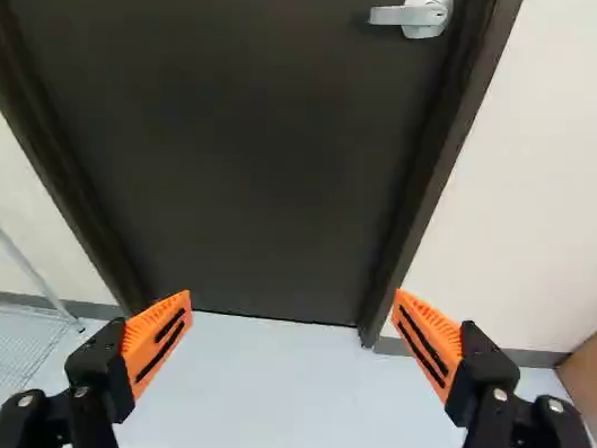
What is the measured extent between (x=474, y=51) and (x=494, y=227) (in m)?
0.391

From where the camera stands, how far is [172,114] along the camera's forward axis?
2.102 ft

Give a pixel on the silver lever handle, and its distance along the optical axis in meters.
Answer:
(413, 12), 0.485 meters

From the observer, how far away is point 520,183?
593mm

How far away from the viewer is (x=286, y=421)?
0.815 meters

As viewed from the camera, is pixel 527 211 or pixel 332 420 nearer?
pixel 527 211

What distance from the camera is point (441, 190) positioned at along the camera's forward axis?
61.2 centimetres

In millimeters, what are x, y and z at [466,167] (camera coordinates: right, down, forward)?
(352, -117, 586)

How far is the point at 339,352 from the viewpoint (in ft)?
3.307

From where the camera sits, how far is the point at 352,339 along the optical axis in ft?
3.464

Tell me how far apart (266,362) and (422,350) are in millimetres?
946

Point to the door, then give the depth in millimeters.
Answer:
(231, 147), 675 millimeters

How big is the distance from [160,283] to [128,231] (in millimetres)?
255

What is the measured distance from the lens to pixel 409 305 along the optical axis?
0.162 m

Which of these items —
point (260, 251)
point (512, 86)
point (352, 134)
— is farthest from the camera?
point (260, 251)

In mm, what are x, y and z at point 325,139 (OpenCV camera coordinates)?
(63, -200, 653)

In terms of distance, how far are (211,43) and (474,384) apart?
26.30 inches

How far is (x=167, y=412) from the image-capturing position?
811mm

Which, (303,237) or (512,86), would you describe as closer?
(512,86)
